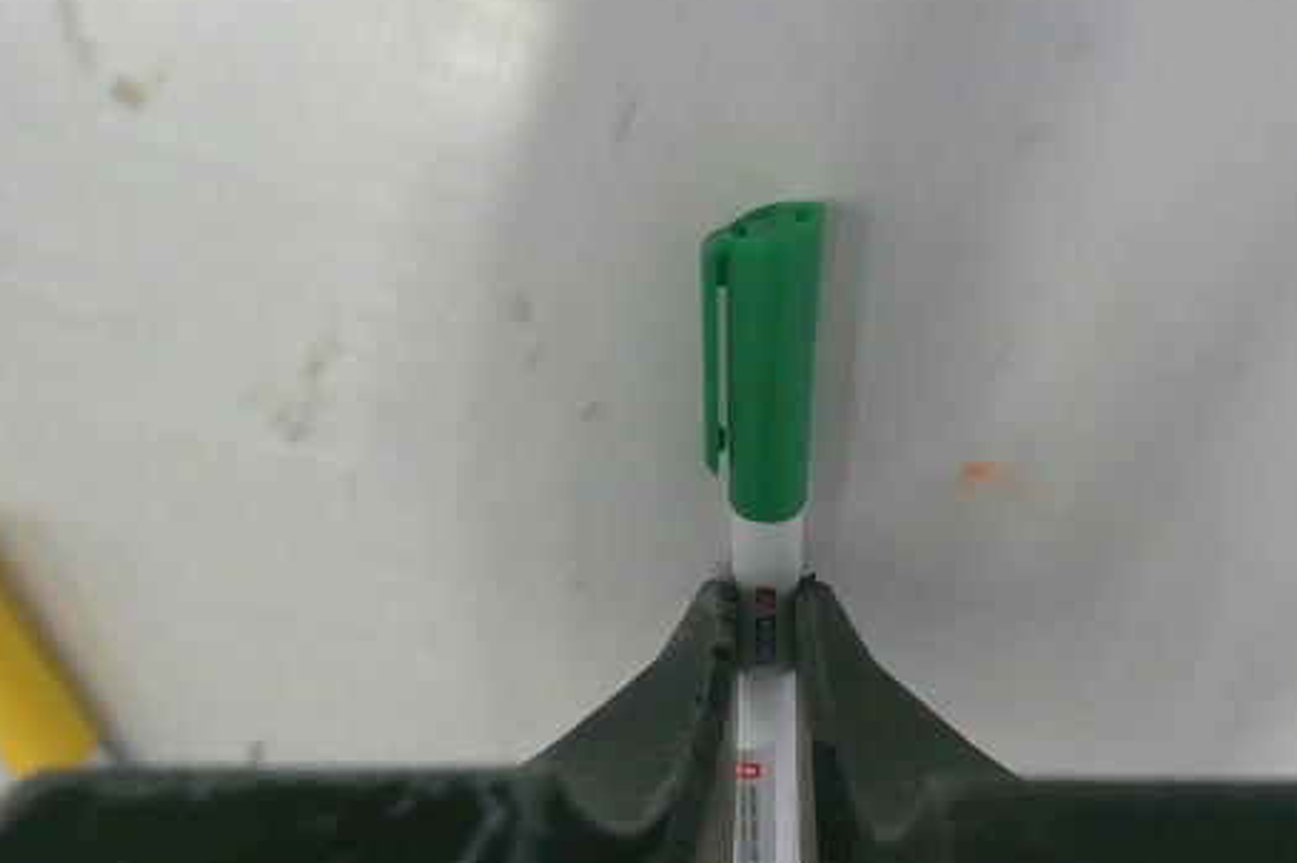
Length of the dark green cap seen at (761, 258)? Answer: Looks like 1.6 inches.
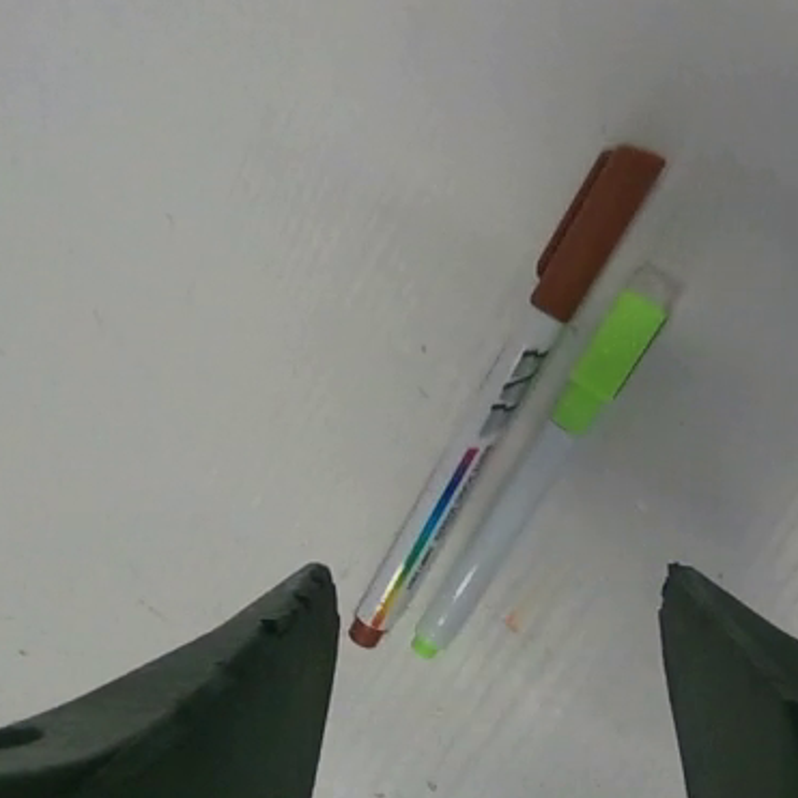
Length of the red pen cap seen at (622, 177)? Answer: Looks like 1.6 inches.
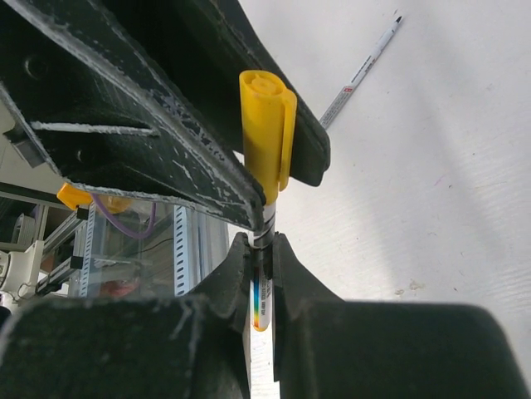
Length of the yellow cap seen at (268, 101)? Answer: Looks like 1.6 inches.
